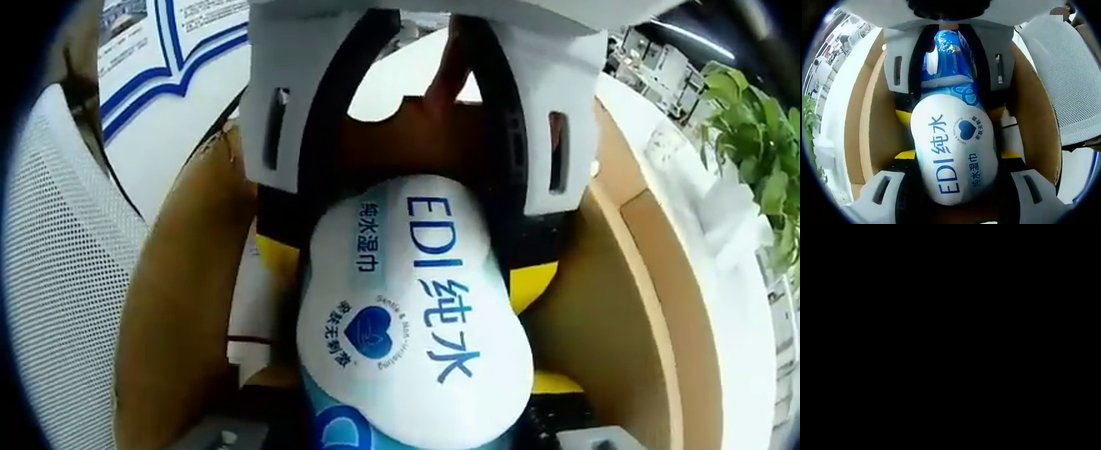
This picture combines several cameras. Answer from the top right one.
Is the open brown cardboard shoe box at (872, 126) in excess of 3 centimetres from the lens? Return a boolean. true
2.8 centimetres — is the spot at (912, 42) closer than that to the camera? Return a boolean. false
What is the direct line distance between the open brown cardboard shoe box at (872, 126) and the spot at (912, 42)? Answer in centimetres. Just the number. 7.1
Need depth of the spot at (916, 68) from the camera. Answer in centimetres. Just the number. 7.3
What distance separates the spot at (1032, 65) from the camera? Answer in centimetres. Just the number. 18.9
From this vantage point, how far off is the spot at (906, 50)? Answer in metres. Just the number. 0.055
